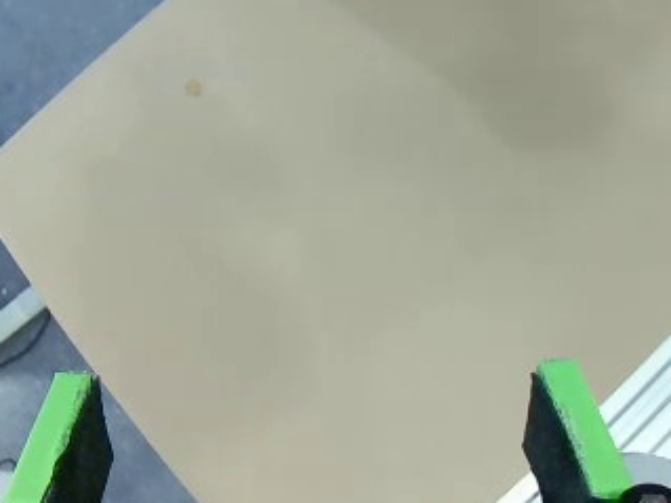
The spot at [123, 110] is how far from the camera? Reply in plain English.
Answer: The depth of the spot at [123, 110] is 75.8 cm.
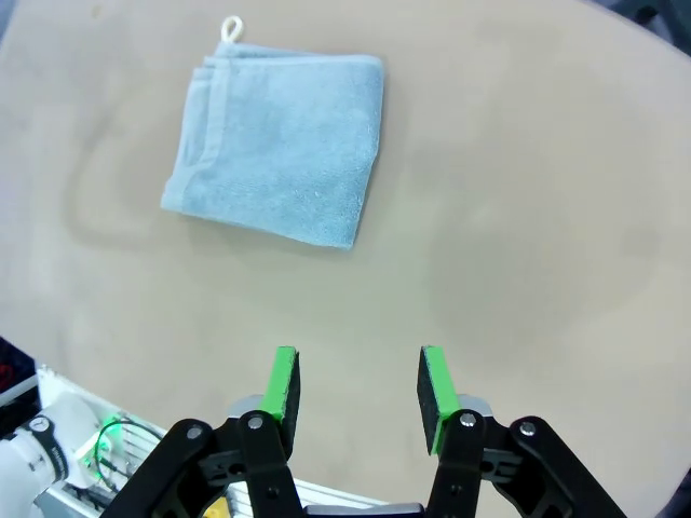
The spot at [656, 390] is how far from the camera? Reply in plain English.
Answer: The depth of the spot at [656, 390] is 33.1 cm.
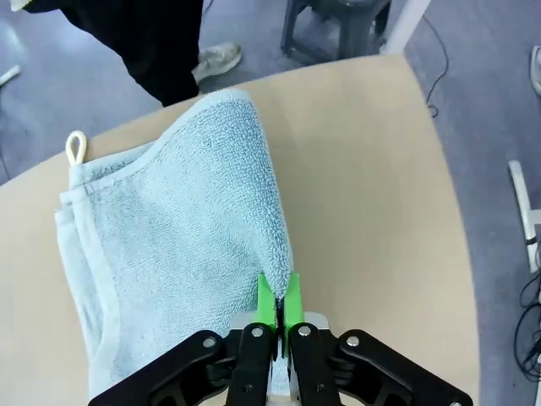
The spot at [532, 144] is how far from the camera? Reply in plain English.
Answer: The depth of the spot at [532, 144] is 103.1 cm.
